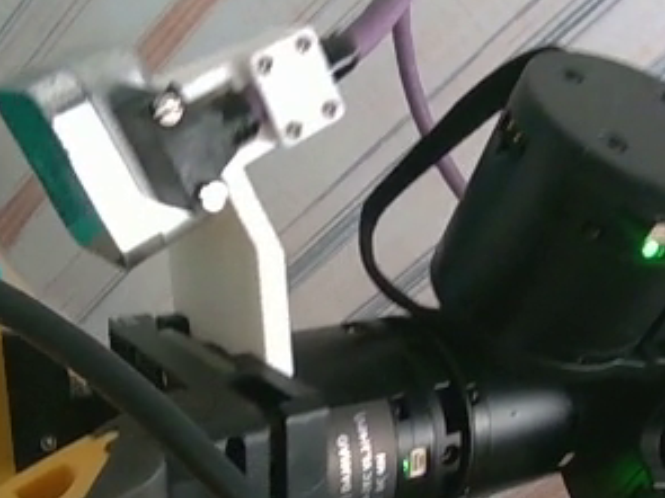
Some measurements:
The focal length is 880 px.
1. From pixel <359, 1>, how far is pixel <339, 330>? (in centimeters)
54.9cm.
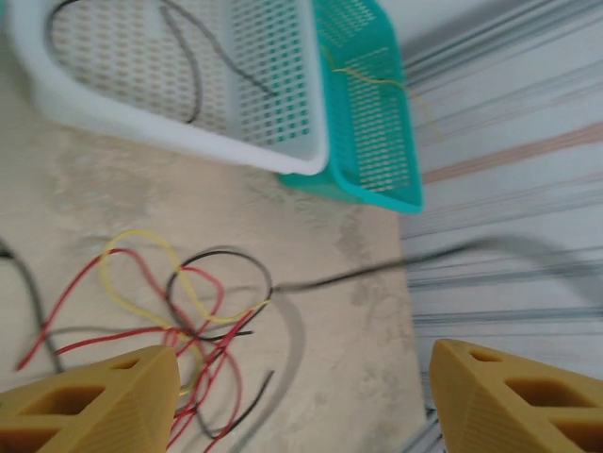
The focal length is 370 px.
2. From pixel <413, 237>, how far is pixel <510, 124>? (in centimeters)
29.0cm.
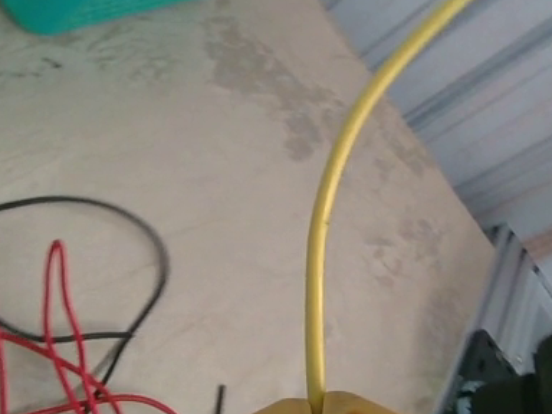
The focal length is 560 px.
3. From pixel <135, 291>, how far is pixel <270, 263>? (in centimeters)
11.1cm.
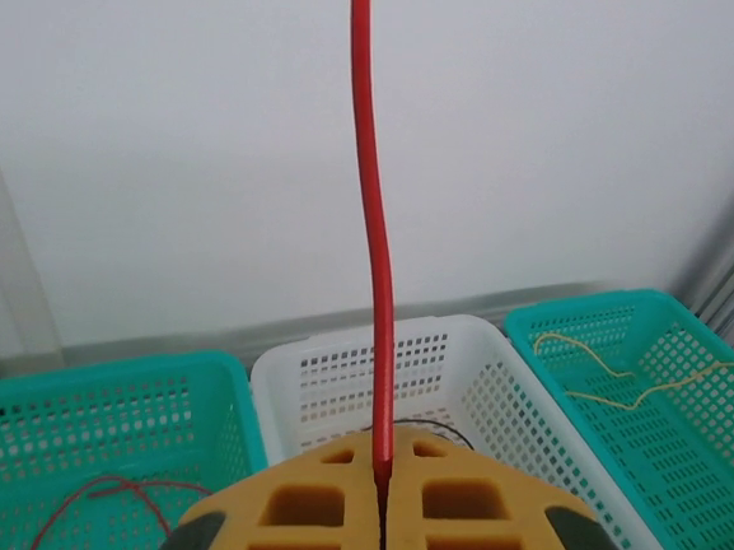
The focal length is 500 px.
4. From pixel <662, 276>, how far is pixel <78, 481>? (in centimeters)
86.5cm.
